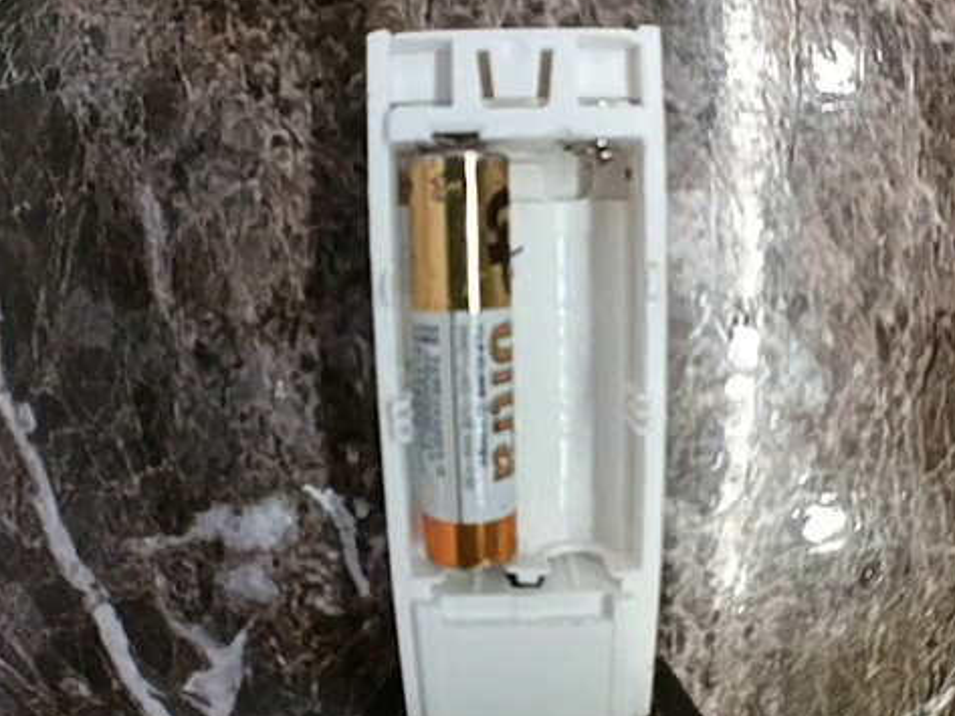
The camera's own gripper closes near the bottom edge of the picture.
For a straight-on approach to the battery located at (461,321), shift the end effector 0.7 centimetres left and 6.1 centimetres up.
